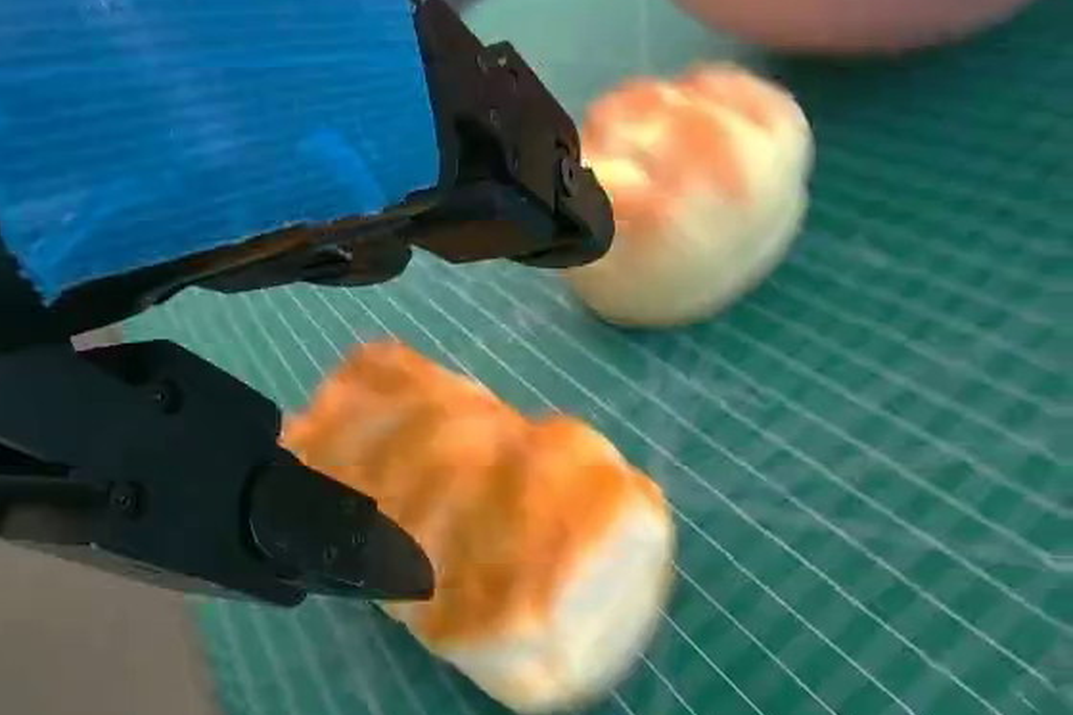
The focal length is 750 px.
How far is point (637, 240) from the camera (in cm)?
19.9
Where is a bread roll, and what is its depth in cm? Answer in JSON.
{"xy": [700, 156], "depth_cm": 19.4}
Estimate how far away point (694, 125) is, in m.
0.197
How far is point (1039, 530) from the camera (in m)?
0.142
